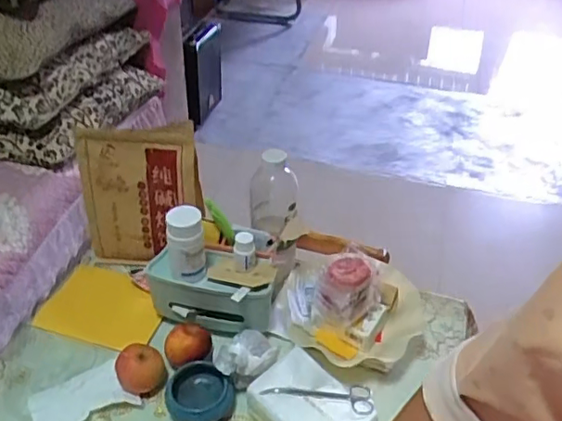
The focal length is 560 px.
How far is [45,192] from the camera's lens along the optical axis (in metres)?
1.381

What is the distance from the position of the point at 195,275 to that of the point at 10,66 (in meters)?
0.832

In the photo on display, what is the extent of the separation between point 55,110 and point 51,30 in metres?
0.205

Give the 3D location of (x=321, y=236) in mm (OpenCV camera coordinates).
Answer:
(73, 48, 1009)

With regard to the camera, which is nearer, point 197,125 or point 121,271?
point 121,271

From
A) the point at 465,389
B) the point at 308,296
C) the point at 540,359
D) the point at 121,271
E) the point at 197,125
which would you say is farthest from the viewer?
the point at 197,125

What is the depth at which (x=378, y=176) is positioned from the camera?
2.214m

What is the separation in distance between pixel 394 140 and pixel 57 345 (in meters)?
1.849

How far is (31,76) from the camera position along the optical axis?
1341 mm

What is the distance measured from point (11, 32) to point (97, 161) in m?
0.626

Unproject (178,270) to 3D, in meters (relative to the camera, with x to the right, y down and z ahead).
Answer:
(-0.152, 0.089, 0.829)

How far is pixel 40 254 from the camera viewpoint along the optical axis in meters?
1.329

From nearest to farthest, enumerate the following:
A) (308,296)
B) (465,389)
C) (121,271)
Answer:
(465,389), (308,296), (121,271)

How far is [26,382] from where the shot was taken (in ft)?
2.728

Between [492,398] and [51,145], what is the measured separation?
1291mm

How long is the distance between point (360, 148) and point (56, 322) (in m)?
1.464

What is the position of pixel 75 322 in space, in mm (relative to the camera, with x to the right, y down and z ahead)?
(-412, 224, 1120)

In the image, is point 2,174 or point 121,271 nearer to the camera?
point 121,271

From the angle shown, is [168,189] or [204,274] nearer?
[204,274]

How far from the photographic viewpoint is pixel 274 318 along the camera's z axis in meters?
0.888

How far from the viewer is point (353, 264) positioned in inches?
33.90

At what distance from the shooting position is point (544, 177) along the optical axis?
2.184m

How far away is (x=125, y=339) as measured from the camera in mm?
1127
